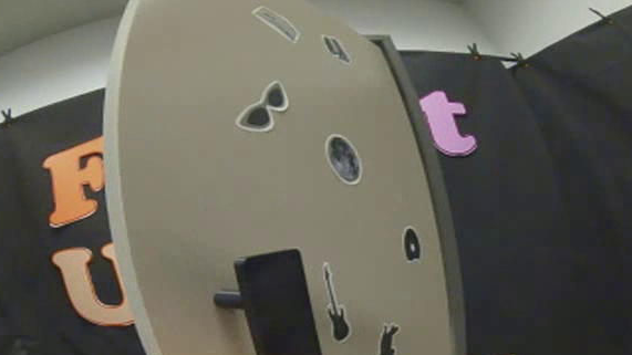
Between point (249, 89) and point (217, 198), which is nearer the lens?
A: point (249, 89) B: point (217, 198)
B
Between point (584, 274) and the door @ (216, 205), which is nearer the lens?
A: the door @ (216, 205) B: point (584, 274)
A
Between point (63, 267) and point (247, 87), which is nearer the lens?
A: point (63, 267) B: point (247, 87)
B
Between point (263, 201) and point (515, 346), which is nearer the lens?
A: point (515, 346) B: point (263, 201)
B
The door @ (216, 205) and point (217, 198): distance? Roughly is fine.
3 mm
